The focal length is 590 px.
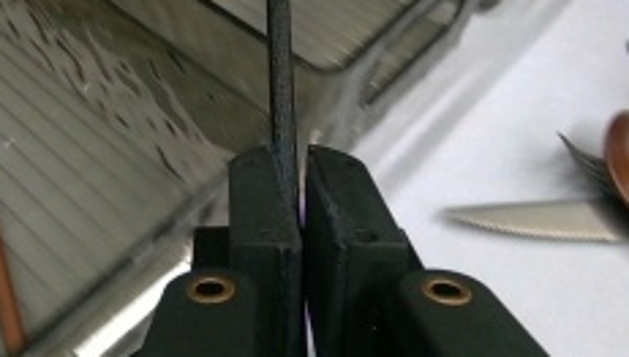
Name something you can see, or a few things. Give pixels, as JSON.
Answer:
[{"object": "black chopstick", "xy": [279, 36]}]

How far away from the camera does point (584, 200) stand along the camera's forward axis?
0.277 m

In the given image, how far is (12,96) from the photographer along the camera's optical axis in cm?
25.9

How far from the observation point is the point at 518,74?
32.7cm

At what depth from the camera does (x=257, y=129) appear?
0.189m

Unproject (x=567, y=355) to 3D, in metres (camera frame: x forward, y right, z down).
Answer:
(0.240, 0.095, 0.067)

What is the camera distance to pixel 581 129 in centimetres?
31.1

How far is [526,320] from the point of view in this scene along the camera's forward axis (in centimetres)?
24.5

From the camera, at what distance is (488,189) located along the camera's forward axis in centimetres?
27.8

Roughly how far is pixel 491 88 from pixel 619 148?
0.222 feet

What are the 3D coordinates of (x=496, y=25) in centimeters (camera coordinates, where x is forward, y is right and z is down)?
(34.7, 10.2, -8.7)

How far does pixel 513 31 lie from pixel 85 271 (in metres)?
0.265

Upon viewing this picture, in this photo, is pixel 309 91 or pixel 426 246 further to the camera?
pixel 426 246

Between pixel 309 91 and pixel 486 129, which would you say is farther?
pixel 486 129

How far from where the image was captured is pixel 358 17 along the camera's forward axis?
0.331 metres

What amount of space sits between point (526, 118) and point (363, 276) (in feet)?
0.834

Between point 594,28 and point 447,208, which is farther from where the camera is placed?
point 594,28

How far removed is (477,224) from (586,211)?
1.93 inches
